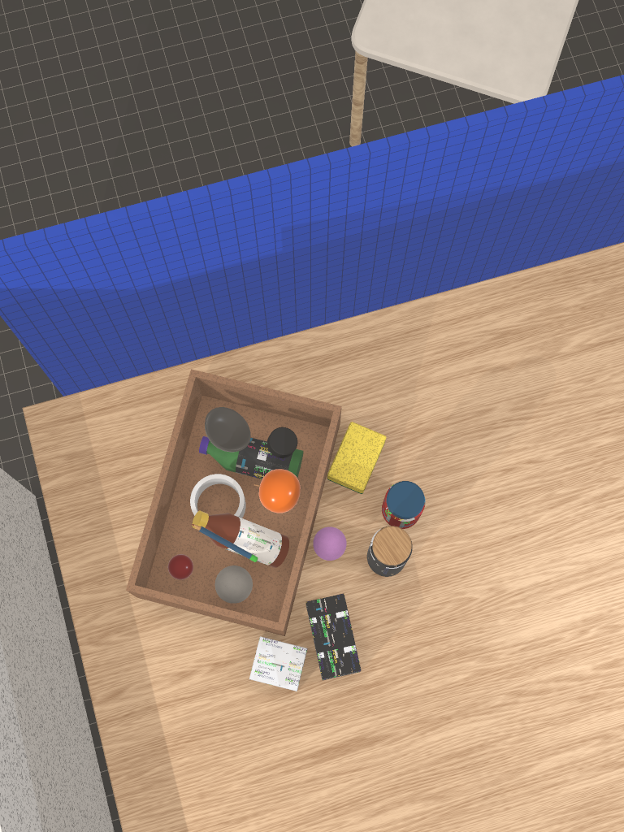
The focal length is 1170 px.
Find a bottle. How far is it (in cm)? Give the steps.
Position in the image: (246, 536)
Edge pixels: (194, 517), (286, 554)
Span in the image = √((286 − 194)² + (554 − 517)²) = 99 px
True span ≈ 16.9 cm
Distance = focal length × true span / span in the image = 1170 × 16.9 / 99 = 199.7 cm
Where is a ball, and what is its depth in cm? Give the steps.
Position in the image: (233, 584)
Edge pixels: (234, 565), (234, 603)
Span in the image = 603 − 565 = 38 px
True span ≈ 6.1 cm
Distance = focal length × true span / span in the image = 1170 × 6.1 / 38 = 187.8 cm
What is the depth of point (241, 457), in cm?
197.9
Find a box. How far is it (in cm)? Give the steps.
Position in the image: (278, 664)
Edge pixels: (254, 657), (301, 669)
Span in the image = √((301 − 254)² + (669 − 657)²) = 49 px
True span ≈ 8.0 cm
Distance = focal length × true span / span in the image = 1170 × 8.0 / 49 = 191.0 cm
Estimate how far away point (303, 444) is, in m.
2.049
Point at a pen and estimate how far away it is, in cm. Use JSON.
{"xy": [226, 543], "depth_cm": 189.8}
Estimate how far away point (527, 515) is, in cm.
202.1
